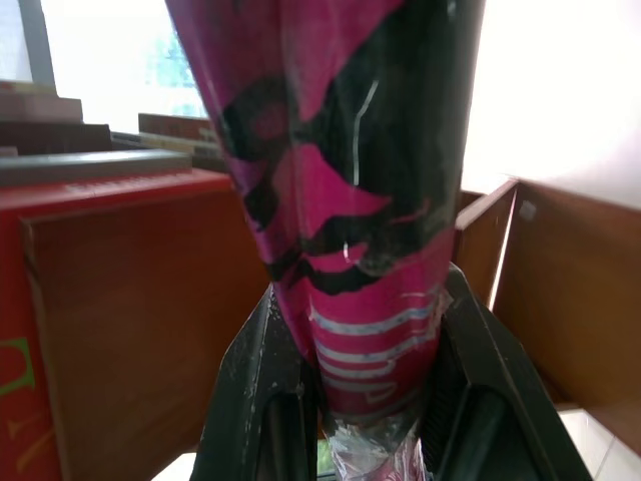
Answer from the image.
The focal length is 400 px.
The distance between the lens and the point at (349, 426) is 7 cm.
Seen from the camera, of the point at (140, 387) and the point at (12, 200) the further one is the point at (140, 387).
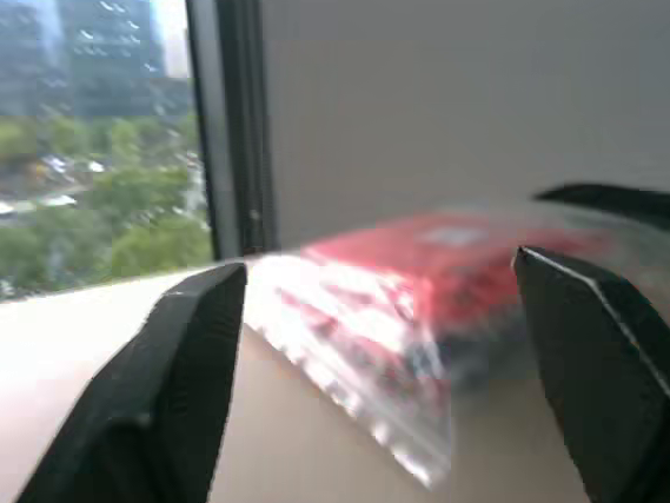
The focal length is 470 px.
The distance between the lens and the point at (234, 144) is 85 cm.
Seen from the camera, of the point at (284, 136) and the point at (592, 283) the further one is the point at (284, 136).
